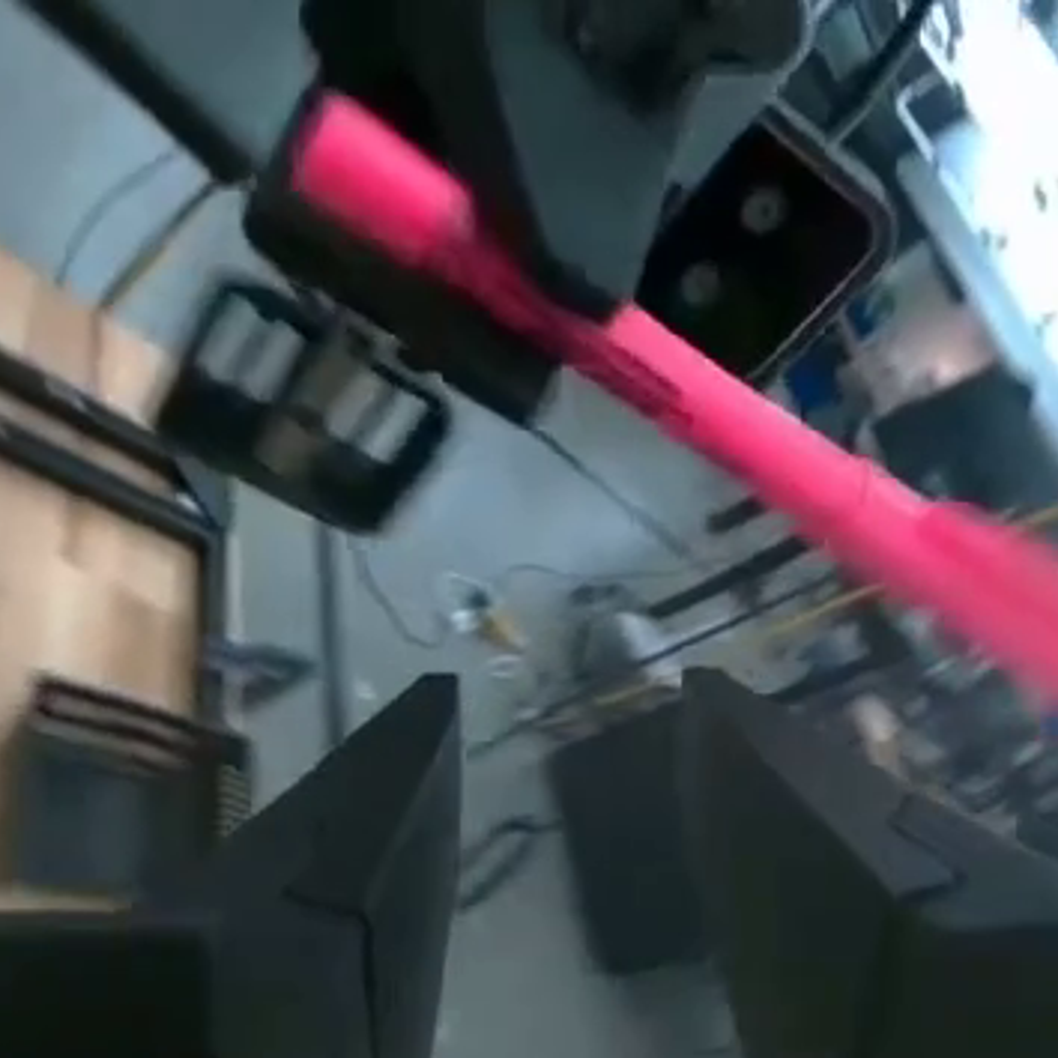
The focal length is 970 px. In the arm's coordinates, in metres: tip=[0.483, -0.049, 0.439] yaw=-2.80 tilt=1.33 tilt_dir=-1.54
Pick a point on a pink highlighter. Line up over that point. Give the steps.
Pink highlighter: pixel (641, 357)
Where the gripper would land: left of the image
Offset right in the image ≈ -0.019 m, ignoring height (the point only appears right of the landing spot because of the viewpoint)
Offset up in the image ≈ 0.024 m
Image right, in the arm's axes = (cos(yaw), sin(yaw)) = (cos(-2.80), sin(-2.80)) = (-0.942, -0.335)
Image up, in the arm's axes = (-sin(yaw), cos(yaw)) = (0.335, -0.942)
Move = offset right · image right + offset up · image up = -0.019 · (-0.942, -0.335) + 0.024 · (0.335, -0.942) = (0.026, -0.016) m
Target = tip + move = (0.483, -0.049) + (0.026, -0.016) = (0.509, -0.065) m
Distance to move = √(0.026² + (-0.016)²) = 0.031 m
Lined up before moving (within 0.02 m)? 0.031 ≥ 0.02, so no
